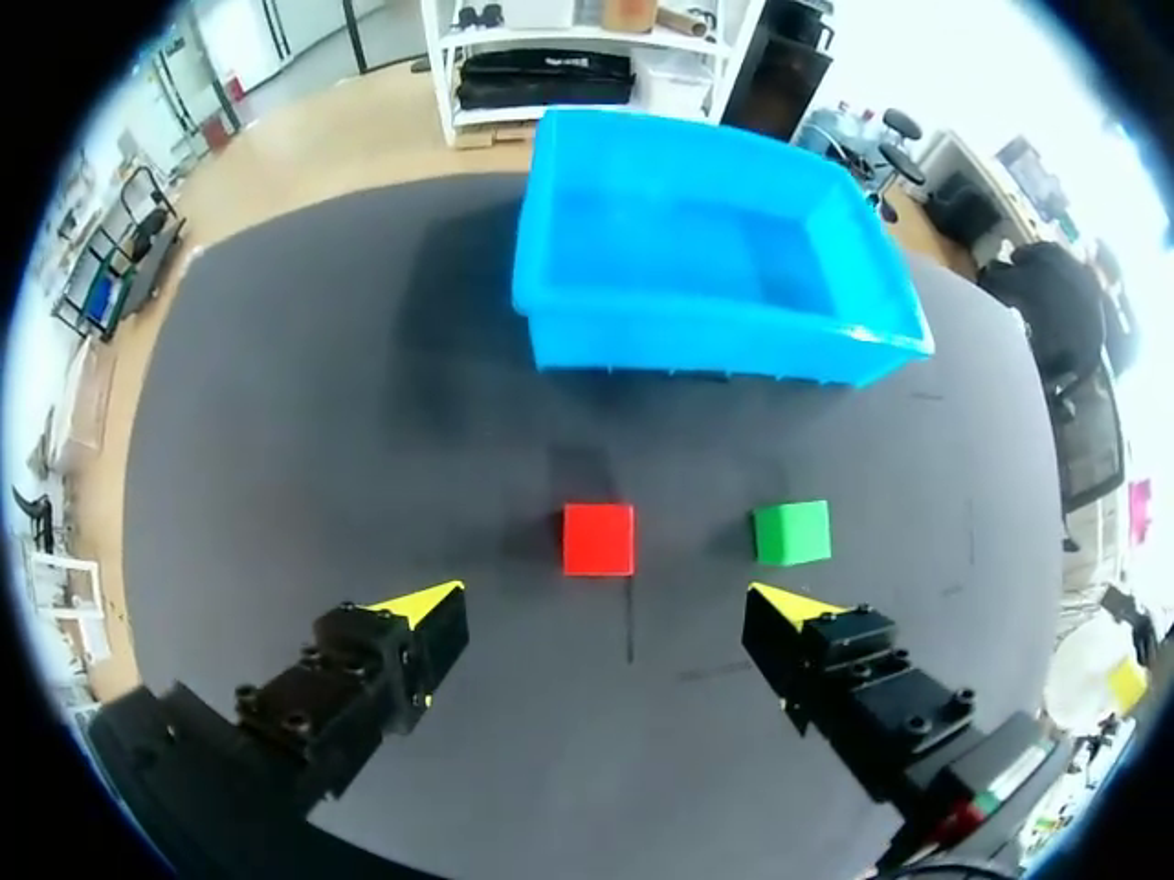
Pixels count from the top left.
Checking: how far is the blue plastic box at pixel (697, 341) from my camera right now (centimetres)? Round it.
17 centimetres
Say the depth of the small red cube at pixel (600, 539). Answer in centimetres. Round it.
16 centimetres
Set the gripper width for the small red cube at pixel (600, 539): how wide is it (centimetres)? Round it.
3 centimetres
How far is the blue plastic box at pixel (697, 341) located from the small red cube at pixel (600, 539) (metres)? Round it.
0.10 metres
